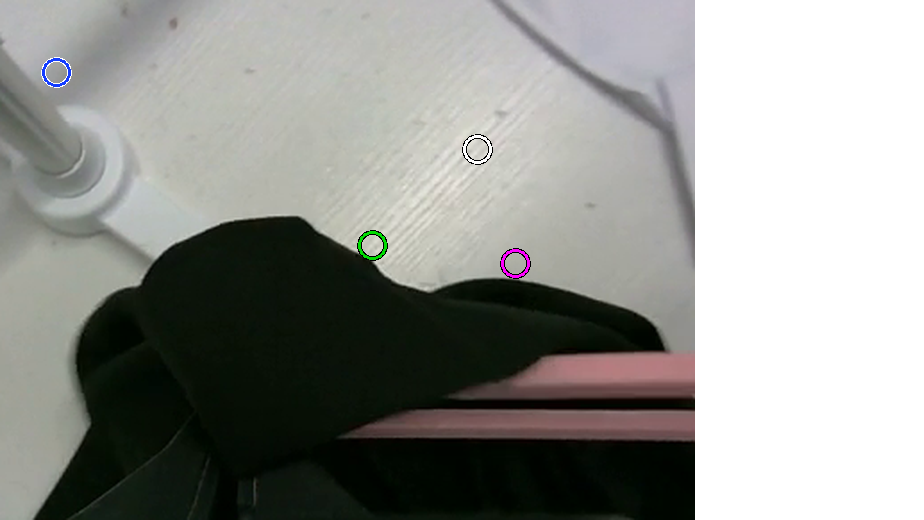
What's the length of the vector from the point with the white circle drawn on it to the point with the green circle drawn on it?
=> 7.2 cm
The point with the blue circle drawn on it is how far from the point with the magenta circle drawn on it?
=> 25.5 cm
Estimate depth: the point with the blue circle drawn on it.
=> 35.8 cm
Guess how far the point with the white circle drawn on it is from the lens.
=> 36.9 cm
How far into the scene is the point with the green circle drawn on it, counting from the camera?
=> 35.8 cm
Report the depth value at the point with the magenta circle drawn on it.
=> 36.2 cm
